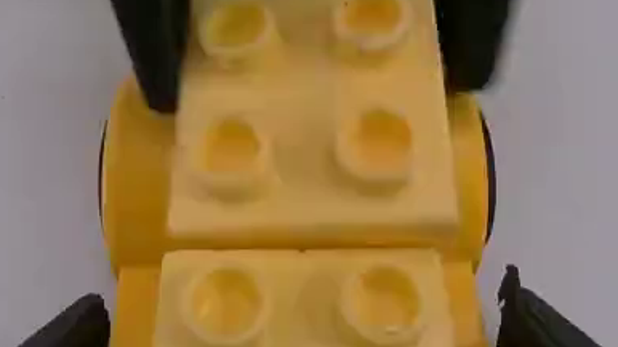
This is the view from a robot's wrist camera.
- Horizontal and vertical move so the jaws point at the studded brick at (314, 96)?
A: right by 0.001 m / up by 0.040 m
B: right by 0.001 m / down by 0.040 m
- A: right by 0.001 m / up by 0.040 m
